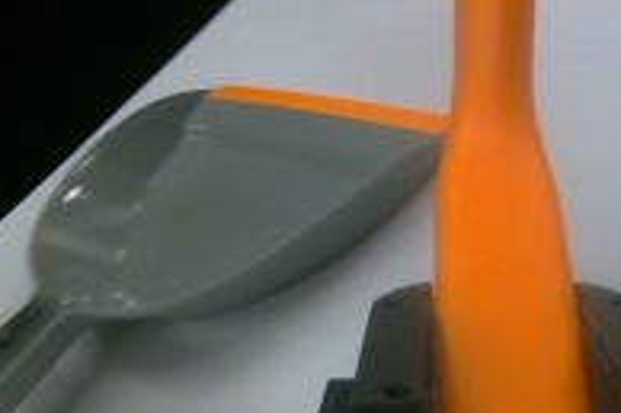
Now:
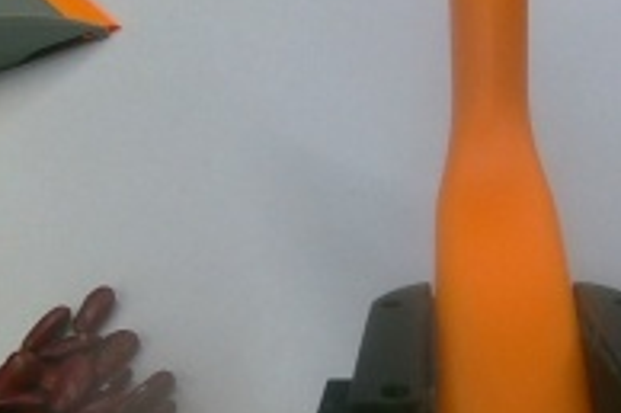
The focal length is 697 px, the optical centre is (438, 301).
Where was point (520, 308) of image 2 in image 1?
moved
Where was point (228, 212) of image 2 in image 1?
out of view
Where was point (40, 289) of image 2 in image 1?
out of view
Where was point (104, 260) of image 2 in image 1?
out of view
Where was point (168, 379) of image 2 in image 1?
out of view
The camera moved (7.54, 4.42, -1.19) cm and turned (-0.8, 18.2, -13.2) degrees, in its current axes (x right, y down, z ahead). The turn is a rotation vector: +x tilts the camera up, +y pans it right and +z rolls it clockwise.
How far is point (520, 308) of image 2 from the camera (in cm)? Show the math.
Match in image 1: it moved, so can't triangulate
Estimated depth ≈ 9.1 cm
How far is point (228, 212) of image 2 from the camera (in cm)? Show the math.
Match in image 1: out of view, so can't triangulate
Estimated depth ≈ 21.0 cm
